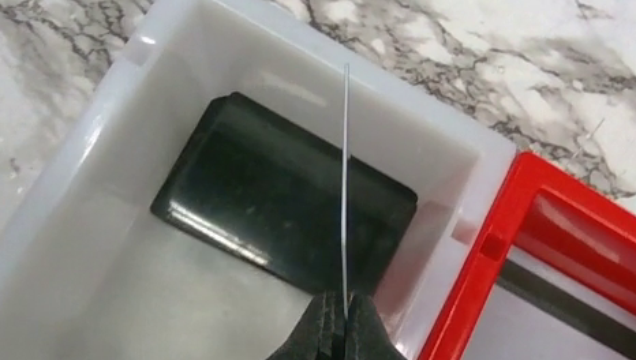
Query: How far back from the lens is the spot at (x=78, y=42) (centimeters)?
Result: 26
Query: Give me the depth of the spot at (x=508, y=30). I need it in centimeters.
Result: 29
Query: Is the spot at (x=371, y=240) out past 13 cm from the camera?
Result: yes
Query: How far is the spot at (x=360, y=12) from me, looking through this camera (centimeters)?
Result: 28
